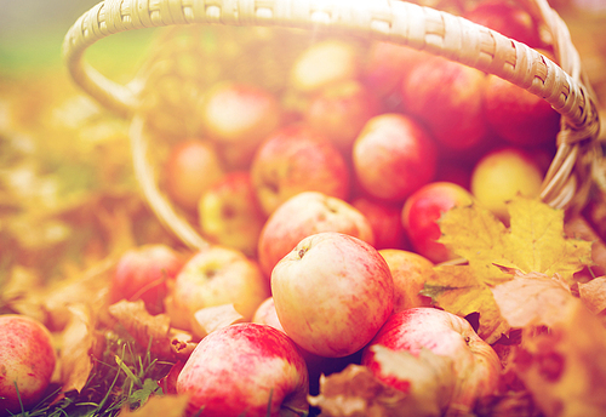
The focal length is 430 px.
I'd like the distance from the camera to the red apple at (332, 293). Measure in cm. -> I'd estimate 22.6cm.
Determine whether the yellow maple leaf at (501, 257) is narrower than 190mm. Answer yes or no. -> yes
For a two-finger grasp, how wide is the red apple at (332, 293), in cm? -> Best guess: 6.7cm.
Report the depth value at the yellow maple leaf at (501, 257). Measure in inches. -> Somewhere near 10.7in.
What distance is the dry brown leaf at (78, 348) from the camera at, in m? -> Maybe 0.304m.
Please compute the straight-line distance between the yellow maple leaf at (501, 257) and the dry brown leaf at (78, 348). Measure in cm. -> Looks like 29.2cm.
